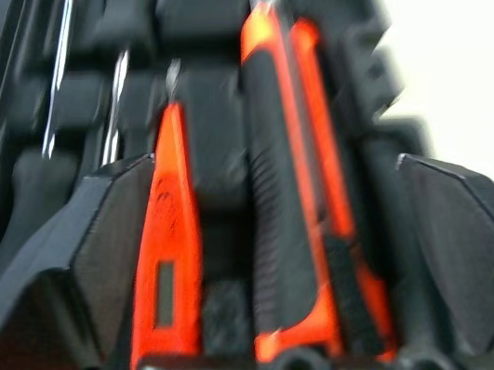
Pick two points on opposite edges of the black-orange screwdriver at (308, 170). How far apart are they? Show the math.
Physical span ~ 2.8 cm
Edges: (252, 173), (340, 169)
Span in the image = sqrt((340 - 252)**2 + (173 - 169)**2) = 88 px
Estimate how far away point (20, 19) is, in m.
0.149
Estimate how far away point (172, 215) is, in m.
0.114
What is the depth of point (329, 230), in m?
0.101
